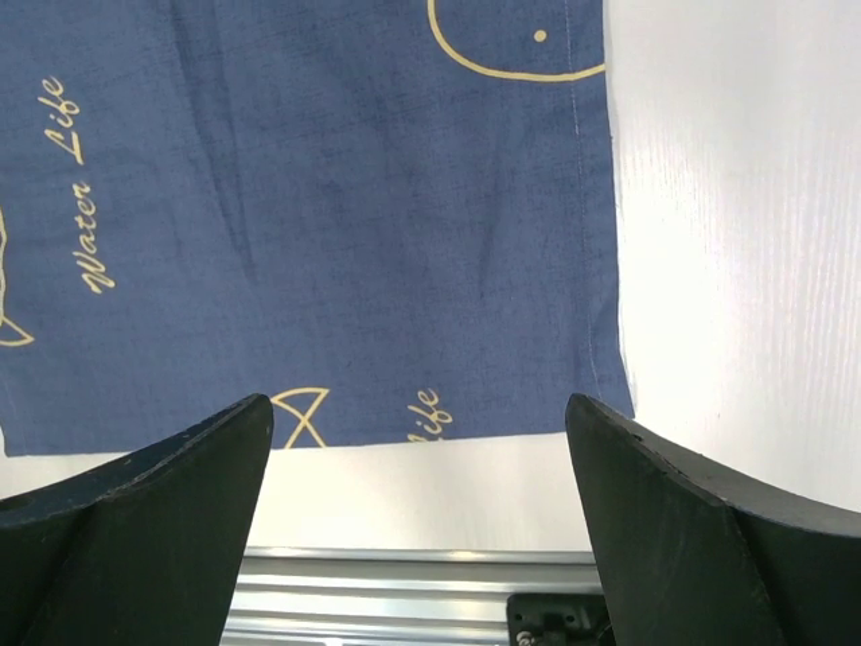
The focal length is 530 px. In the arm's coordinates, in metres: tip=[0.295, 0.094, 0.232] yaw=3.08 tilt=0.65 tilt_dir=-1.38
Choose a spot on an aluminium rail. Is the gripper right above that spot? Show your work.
Aluminium rail: at (404, 592)
Where the gripper would land: (480, 280)
Error right in the image ≈ -0.056 m
Error up in the image ≈ -0.272 m
Image right, in the arm's axes = (cos(yaw), sin(yaw)) = (cos(3.08), sin(3.08)) = (-0.998, 0.062)
Image up, in the arm's axes = (-sin(yaw), cos(yaw)) = (-0.062, -0.998)
Move = error right × image right + error up × image up = -0.056 × (-0.998, 0.062) + (-0.272) × (-0.062, -0.998) = (0.073, 0.268) m
New position = tip + move = (0.295, 0.094) + (0.073, 0.268) = (0.368, 0.362) m
Length of the move = √(0.073² + 0.268²) = 0.278 m
Lined up (within 0.02 m)? 0.278 ≥ 0.02, so no
